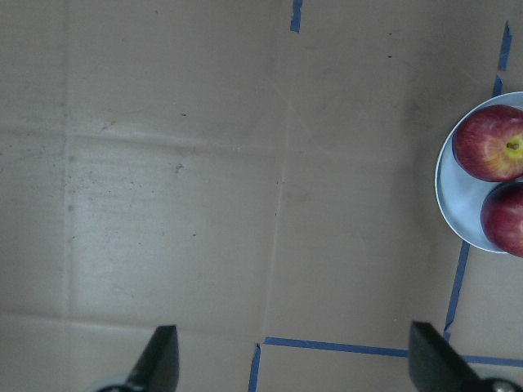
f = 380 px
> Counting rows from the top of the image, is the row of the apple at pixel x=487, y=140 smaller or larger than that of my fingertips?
Smaller.
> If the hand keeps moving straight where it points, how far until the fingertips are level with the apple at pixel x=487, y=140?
Roughly 225 millimeters.
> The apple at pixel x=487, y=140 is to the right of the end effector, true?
Yes.
